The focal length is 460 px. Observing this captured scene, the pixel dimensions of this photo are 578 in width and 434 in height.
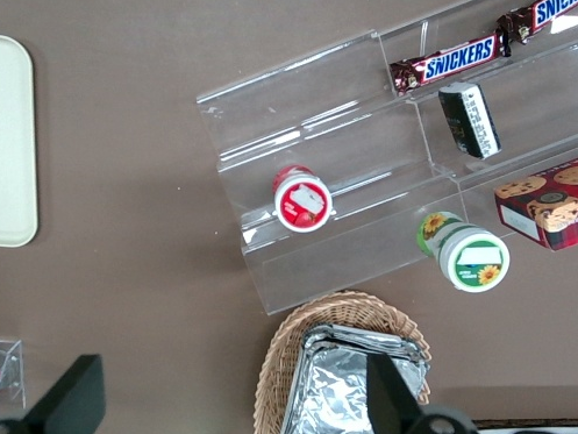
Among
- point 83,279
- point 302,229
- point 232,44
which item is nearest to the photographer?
point 302,229

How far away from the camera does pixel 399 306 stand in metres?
0.647

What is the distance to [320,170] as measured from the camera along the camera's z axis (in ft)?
1.928

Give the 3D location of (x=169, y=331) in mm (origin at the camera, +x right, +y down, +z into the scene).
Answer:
(-165, 157, 637)

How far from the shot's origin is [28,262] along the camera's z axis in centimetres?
60.0

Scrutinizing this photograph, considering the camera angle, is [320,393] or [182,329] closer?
[320,393]

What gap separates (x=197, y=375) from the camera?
65.8 cm

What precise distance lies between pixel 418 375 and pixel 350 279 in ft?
0.559

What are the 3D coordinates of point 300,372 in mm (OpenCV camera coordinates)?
(14, 190, 573)

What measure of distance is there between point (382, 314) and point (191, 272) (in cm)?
26.1

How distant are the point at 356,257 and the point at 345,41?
256mm

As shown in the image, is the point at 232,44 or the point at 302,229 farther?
the point at 232,44

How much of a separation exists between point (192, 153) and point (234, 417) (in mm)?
388

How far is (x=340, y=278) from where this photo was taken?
50.9 cm

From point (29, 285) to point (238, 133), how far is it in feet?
1.144

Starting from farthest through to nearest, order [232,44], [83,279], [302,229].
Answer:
[83,279]
[232,44]
[302,229]

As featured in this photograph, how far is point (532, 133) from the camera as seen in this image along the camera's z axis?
23.06 inches

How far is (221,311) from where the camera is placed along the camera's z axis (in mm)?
633

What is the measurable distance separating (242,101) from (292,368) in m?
0.360

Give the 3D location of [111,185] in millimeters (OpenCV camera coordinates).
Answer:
(-227, -40, 578)

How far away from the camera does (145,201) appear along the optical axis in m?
0.587

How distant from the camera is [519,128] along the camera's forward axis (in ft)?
1.919

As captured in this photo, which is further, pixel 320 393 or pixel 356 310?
pixel 356 310
